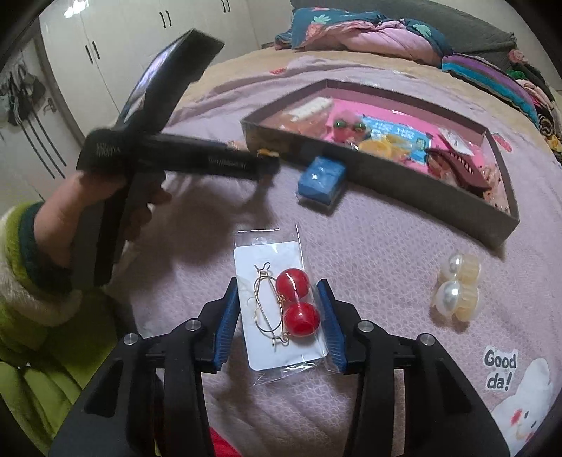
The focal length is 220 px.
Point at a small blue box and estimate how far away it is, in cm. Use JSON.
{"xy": [320, 183], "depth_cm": 16.9}
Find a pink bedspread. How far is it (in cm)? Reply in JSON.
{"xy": [379, 251], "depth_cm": 14.5}
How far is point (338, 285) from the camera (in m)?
0.135
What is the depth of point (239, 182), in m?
0.215
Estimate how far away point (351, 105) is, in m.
0.310
